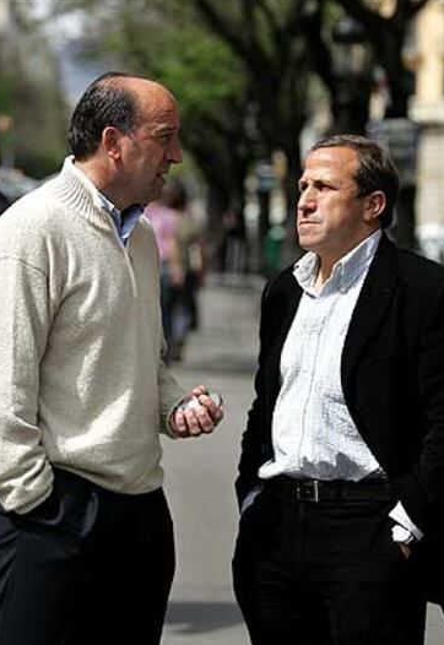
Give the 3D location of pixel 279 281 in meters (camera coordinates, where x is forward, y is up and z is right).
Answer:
(6.24, 0.10, 0.14)

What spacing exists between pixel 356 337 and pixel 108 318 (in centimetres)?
67

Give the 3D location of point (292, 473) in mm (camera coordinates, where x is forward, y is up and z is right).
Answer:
(5906, -352, 164)

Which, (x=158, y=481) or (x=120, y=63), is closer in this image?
(x=158, y=481)

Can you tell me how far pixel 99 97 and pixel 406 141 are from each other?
1010 inches

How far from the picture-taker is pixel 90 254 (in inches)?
215

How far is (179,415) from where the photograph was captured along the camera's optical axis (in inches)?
224

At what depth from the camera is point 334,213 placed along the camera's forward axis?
5938 millimetres

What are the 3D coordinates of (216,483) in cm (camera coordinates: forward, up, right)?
(1559, -99, -3)

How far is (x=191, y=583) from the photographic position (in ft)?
36.9

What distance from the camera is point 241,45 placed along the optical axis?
138ft

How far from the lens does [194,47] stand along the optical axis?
6664 cm

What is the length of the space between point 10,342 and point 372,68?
112 feet

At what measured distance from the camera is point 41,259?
17.5ft

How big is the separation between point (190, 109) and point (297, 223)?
2679 inches

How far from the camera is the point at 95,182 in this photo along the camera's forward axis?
559 cm

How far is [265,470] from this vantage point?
6.02m

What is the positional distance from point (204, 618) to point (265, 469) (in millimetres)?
4403

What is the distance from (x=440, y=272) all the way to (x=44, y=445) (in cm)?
107

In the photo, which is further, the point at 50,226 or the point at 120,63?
the point at 120,63
